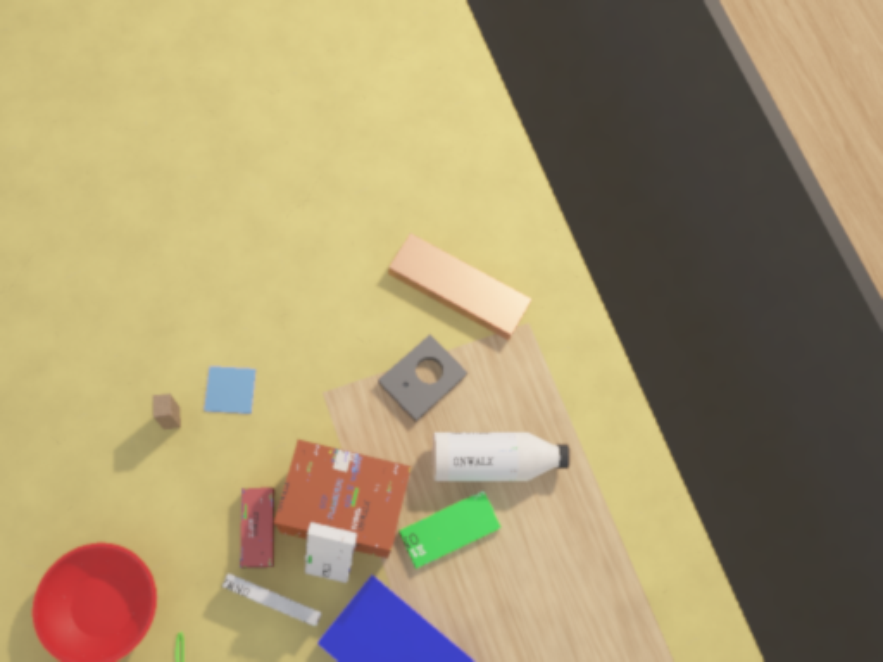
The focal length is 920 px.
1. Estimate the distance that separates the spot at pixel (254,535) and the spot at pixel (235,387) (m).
0.185
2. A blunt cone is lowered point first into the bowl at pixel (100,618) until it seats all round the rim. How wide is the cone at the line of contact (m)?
0.122
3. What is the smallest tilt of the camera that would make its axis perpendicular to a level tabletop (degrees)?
20
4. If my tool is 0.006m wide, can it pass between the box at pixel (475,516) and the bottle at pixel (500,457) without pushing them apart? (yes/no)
Yes
